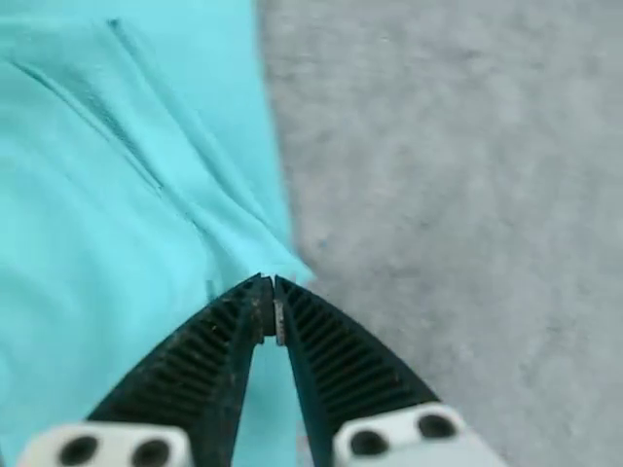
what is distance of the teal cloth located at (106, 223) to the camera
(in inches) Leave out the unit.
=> 5.7
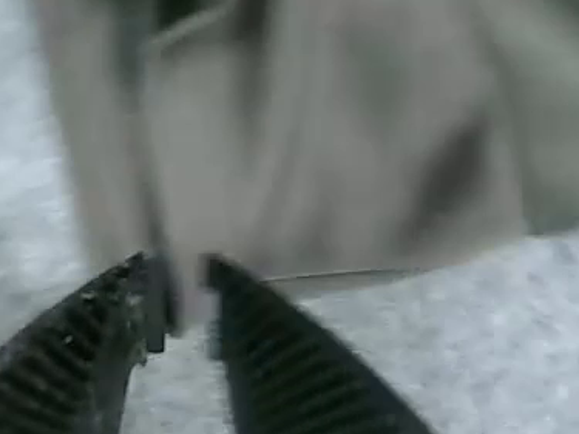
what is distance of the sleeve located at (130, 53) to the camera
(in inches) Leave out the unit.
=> 5.8
